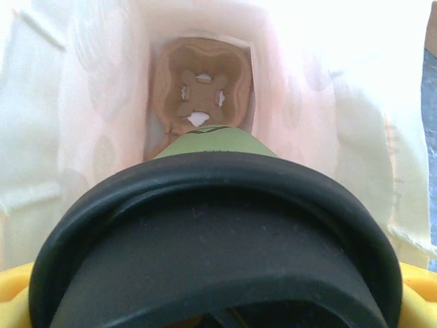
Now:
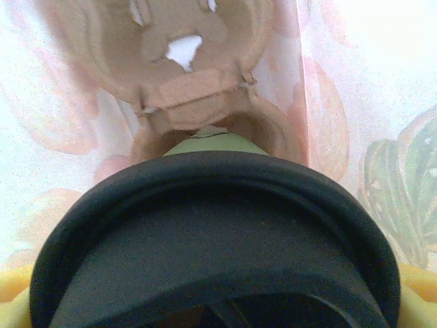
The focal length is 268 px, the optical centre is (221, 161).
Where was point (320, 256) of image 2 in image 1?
on the gripper
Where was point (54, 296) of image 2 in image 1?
on the gripper
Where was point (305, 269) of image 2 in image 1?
on the gripper
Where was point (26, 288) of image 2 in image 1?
on the gripper
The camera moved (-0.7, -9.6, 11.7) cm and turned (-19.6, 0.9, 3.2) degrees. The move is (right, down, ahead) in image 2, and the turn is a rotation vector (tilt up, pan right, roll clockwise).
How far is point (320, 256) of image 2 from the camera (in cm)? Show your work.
In image 1: it moves with the camera, so can't triangulate
Depth: about 5.5 cm
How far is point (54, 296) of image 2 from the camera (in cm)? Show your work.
In image 1: it moves with the camera, so can't triangulate
Depth: about 6.2 cm
